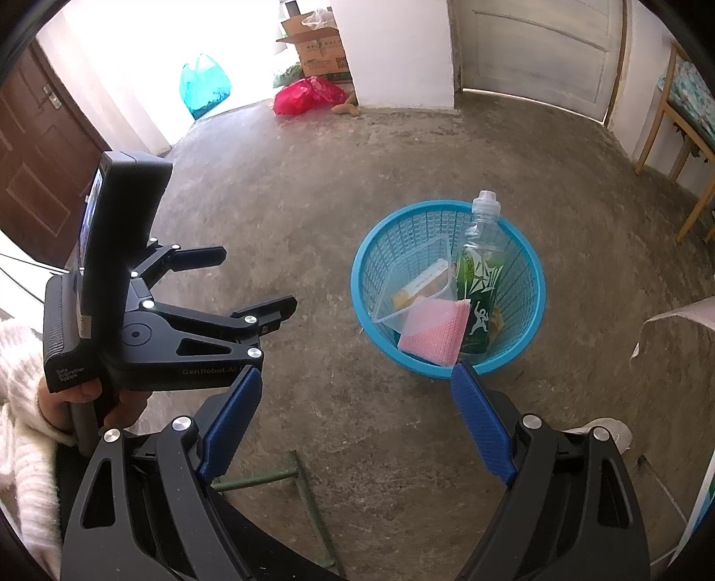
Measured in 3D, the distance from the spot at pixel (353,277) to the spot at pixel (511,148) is 78.4 cm.
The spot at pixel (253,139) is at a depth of 102.5 cm.
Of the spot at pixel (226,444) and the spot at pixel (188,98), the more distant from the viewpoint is the spot at pixel (188,98).
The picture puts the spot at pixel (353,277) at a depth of 34.8 cm.
